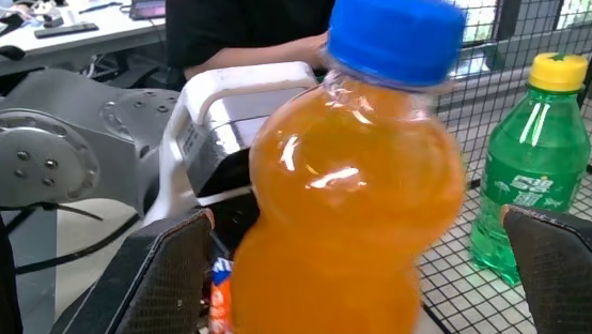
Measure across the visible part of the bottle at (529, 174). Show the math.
True size ≈ 15.6 cm
Endpoints: (491, 268), (577, 56)
Apparent size = sqrt((577 - 491)^2 + (268 - 56)^2) = 229 px
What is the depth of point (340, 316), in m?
0.110
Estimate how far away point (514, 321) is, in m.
0.290
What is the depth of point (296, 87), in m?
0.143
